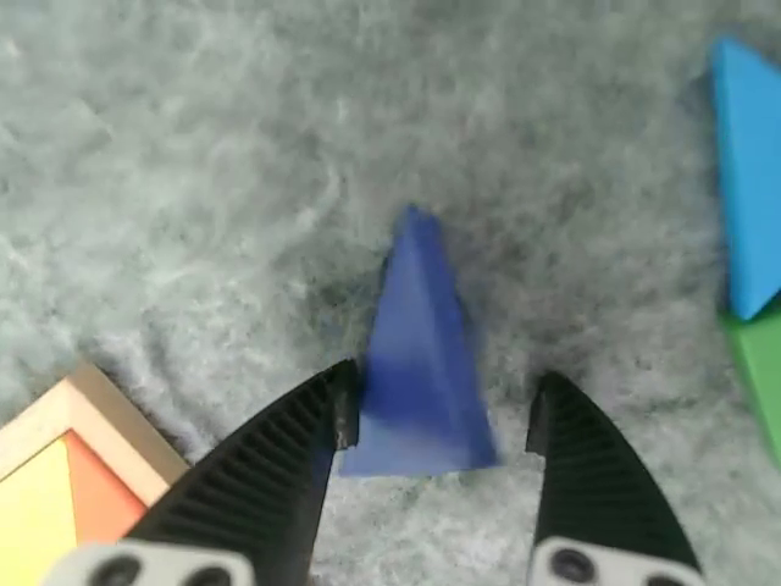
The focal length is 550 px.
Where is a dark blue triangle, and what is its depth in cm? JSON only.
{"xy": [421, 353], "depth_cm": 11.0}
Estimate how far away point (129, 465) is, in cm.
13.1
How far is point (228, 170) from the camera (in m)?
0.109
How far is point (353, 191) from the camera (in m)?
0.106
